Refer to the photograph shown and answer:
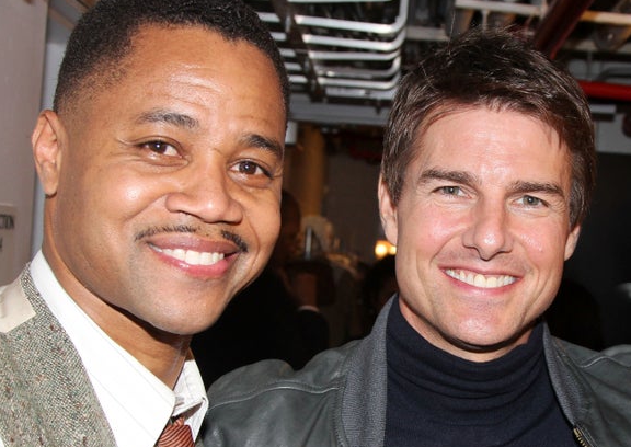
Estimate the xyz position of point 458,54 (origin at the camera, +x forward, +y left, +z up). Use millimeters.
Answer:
(2017, -377, 447)

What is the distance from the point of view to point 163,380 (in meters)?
1.56

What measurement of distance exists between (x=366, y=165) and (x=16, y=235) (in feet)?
14.5

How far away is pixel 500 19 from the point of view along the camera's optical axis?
3.53m

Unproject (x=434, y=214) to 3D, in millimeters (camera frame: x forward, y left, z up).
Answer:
(1879, -293, 23)

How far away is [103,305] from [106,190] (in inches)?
9.0

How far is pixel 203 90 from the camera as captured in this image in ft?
4.57

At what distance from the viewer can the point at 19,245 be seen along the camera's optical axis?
242 centimetres

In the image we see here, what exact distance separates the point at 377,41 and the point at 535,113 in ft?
5.81

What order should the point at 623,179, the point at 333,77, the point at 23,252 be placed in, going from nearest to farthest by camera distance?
the point at 23,252 < the point at 333,77 < the point at 623,179

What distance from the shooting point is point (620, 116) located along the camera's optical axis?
5459 mm

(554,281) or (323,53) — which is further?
(323,53)

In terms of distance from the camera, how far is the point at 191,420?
170cm

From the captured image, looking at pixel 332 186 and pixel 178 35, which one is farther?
pixel 332 186

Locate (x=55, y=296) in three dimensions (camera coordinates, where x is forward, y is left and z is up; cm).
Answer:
(140, 48, -14)

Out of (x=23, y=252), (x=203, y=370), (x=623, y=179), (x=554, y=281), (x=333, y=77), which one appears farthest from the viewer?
(x=623, y=179)

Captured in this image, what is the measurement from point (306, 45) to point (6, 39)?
1.56 metres

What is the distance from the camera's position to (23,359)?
4.09ft

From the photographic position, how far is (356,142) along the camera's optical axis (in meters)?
6.49

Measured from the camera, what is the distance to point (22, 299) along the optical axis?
4.54ft

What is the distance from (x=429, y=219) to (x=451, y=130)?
0.76 ft

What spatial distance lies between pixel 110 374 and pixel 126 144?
0.43 metres
